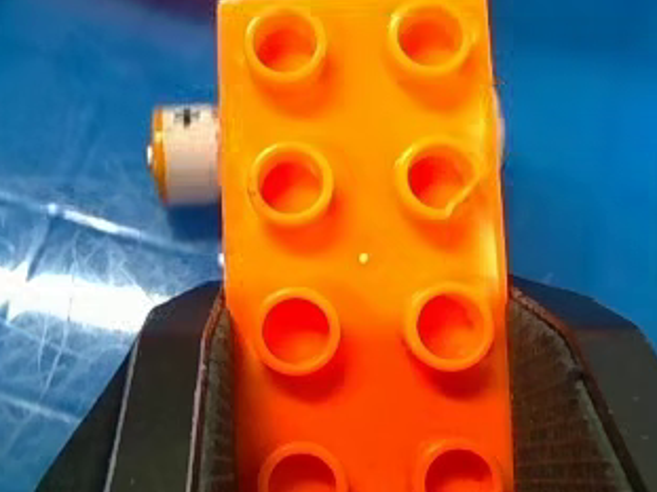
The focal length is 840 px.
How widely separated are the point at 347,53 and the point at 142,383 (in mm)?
47

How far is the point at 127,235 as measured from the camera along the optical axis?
0.395 ft

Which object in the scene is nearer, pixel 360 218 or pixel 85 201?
pixel 360 218

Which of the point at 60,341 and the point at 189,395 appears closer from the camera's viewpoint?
the point at 189,395

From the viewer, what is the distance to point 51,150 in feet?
0.41

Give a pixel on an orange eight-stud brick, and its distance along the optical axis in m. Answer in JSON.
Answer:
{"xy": [368, 267], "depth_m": 0.093}

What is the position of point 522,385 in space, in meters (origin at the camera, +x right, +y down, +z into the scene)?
(0.019, 0.014, 0.087)

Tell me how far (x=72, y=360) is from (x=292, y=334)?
3.8cm

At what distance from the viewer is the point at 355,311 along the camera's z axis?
0.300 ft

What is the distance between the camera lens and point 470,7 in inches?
3.87

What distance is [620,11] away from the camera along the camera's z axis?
0.15 metres

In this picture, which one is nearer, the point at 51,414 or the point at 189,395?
the point at 189,395

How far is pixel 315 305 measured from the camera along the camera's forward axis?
0.295 feet

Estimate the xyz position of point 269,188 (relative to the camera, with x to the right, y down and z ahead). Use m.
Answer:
(-0.007, -0.006, 0.094)

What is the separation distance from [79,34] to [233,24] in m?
0.05

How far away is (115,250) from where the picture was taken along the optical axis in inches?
4.69

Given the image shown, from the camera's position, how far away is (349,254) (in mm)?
93
